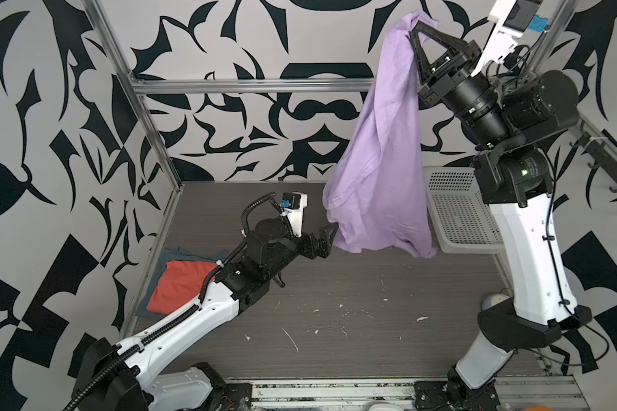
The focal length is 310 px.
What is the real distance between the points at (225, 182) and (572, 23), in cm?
120.0
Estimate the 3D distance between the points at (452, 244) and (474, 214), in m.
0.28
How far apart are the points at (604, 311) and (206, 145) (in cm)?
124.1
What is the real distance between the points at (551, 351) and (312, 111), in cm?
101.0
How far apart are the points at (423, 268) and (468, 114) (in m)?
0.62
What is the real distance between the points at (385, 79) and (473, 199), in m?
0.90
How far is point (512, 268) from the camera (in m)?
0.45
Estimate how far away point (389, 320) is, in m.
0.89
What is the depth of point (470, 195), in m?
1.18
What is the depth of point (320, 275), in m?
0.97
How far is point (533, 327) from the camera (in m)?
0.43
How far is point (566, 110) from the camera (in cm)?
34.3
